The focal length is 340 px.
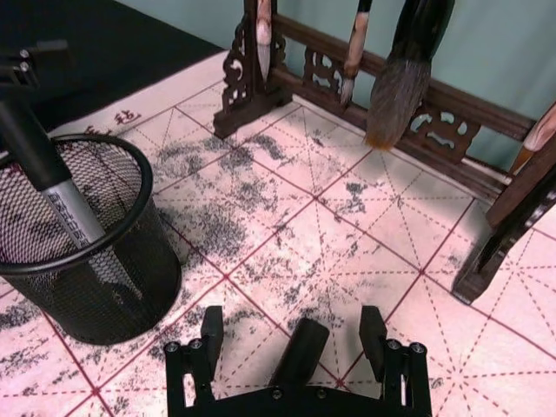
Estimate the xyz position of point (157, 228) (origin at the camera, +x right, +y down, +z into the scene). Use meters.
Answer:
(-0.065, 0.011, 0.188)

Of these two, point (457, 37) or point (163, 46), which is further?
point (163, 46)

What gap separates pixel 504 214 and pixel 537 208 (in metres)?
0.029

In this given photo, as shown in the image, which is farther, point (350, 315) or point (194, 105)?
point (194, 105)

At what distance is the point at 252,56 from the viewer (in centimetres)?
29.8

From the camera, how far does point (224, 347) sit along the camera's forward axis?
207 millimetres

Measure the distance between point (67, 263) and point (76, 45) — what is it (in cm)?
43.4

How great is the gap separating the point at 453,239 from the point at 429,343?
8.9cm

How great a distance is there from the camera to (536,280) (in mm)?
239

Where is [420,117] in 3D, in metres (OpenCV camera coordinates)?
(0.101, -0.064, 0.239)

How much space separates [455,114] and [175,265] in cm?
20.2

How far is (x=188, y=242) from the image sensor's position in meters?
0.254

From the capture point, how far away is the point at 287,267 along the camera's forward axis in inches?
9.56

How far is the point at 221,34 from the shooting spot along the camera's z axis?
45.4 centimetres

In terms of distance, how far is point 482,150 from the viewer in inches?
11.97

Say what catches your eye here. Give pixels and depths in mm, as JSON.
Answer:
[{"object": "pen holder", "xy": [81, 254], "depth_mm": 139}, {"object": "marker", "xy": [300, 354], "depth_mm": 189}]

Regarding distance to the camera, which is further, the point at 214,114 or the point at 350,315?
the point at 214,114

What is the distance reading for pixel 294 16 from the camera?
1.213ft
